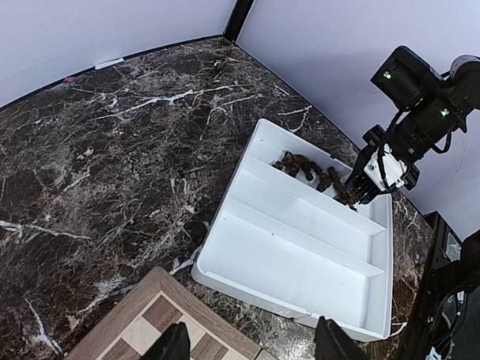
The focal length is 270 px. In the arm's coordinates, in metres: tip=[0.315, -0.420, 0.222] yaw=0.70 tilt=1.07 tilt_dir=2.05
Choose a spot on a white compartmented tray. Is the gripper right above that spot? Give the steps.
White compartmented tray: at (287, 251)
Spot straight below the gripper: (179, 346)
Gap right in the image ≈ 0.134 m
Gap up in the image ≈ 0.129 m
Image right, in the arm's axes = (cos(yaw), sin(yaw)) = (cos(0.70), sin(0.70)) = (0.765, 0.644)
Image up, in the arm's axes = (-sin(yaw), cos(yaw)) = (-0.644, 0.765)
Move = gap right × image right + gap up × image up = 0.134 × (0.765, 0.644) + 0.129 × (-0.644, 0.765) = (0.019, 0.185) m
Target = tip + move = (0.315, -0.420) + (0.019, 0.185) = (0.334, -0.235) m
Distance to move = √(0.019² + 0.185²) = 0.186 m
Lined up (within 0.02 m)? 0.186 ≥ 0.02, so no
